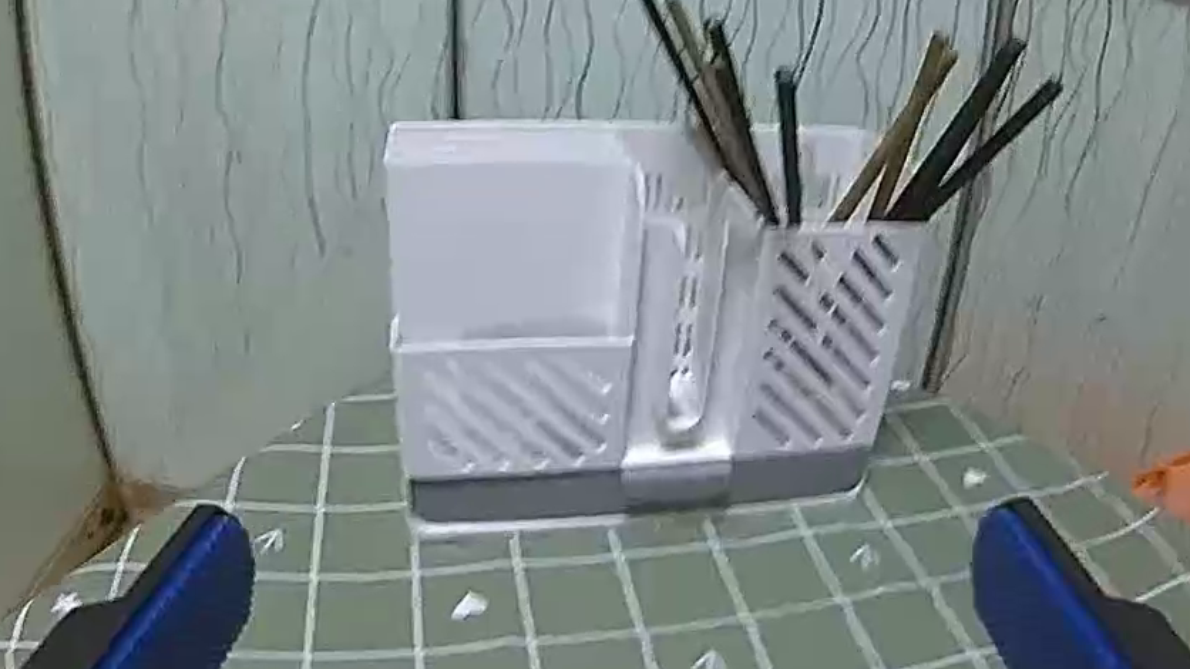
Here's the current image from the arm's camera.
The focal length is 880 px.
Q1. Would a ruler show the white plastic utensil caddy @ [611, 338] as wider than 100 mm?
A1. Yes.

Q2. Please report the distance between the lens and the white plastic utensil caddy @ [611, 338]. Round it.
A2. Roughly 38 cm.

